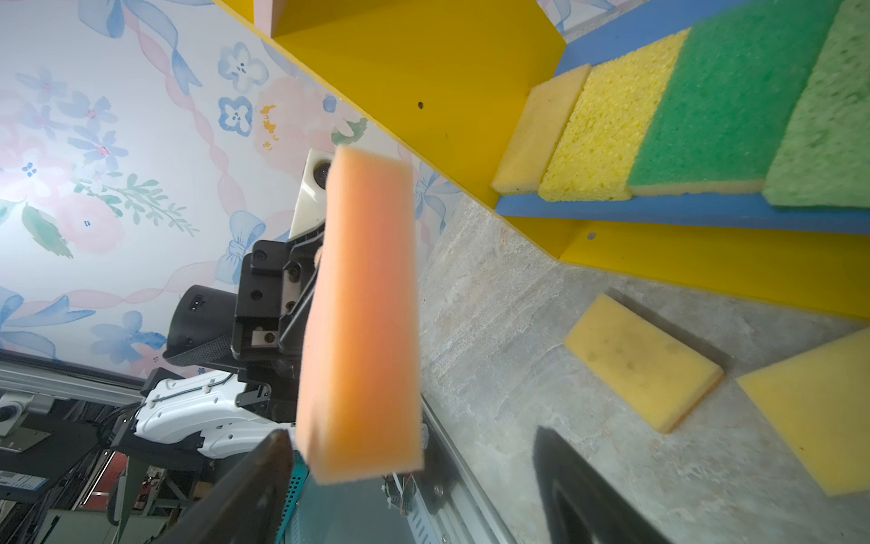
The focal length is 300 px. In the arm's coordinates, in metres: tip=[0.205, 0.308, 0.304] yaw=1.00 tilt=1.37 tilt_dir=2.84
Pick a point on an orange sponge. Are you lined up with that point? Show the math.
Orange sponge: pixel (358, 412)
Spot straight below the gripper: (408, 446)
Offset right in the picture ≈ 0.010 m (measured parallel to the ground, though from here the point appears left of the landing spot)
Offset up in the picture ≈ 0.001 m
Picture right, in the arm's axes = (cos(yaw), sin(yaw)) = (cos(1.00), sin(1.00)) = (0.540, 0.841)
Picture up, in the arm's axes = (-sin(yaw), cos(yaw)) = (-0.841, 0.540)
Move = offset right · picture right + offset up · picture up = 0.010 · (0.540, 0.841) + 0.001 · (-0.841, 0.540) = (0.005, 0.009) m
Target = tip + move = (0.205, 0.308) + (0.005, 0.009) = (0.210, 0.317) m
Distance to move = √(0.005² + 0.009²) = 0.010 m
Lined up (within 0.02 m)? 0.010 < 0.02, so yes
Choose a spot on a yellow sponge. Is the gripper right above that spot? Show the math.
Yellow sponge: pixel (657, 372)
Spot straight below the gripper: (408, 446)
Offset right in the picture ≈ 0.021 m
Offset up in the picture ≈ 0.097 m
Picture right, in the arm's axes = (cos(yaw), sin(yaw)) = (cos(1.00), sin(1.00)) = (0.540, 0.841)
Picture up, in the arm's axes = (-sin(yaw), cos(yaw)) = (-0.841, 0.540)
Move = offset right · picture right + offset up · picture up = 0.021 · (0.540, 0.841) + 0.097 · (-0.841, 0.540) = (-0.070, 0.070) m
Target = tip + move = (0.205, 0.308) + (-0.070, 0.070) = (0.135, 0.378) m
Distance to move = √((-0.070)² + 0.070²) = 0.099 m
Lined up (within 0.02 m)? 0.099 ≥ 0.02, so no
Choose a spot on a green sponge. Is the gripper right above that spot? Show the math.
Green sponge: pixel (750, 51)
Spot straight below the gripper: (408, 446)
Offset right in the picture ≈ 0.170 m
Offset up in the picture ≈ 0.174 m
Picture right, in the arm's axes = (cos(yaw), sin(yaw)) = (cos(1.00), sin(1.00)) = (0.540, 0.841)
Picture up, in the arm's axes = (-sin(yaw), cos(yaw)) = (-0.841, 0.540)
Move = offset right · picture right + offset up · picture up = 0.170 · (0.540, 0.841) + 0.174 · (-0.841, 0.540) = (-0.055, 0.237) m
Target = tip + move = (0.205, 0.308) + (-0.055, 0.237) = (0.150, 0.545) m
Distance to move = √((-0.055)² + 0.237²) = 0.243 m
Lined up (within 0.02 m)? 0.243 ≥ 0.02, so no
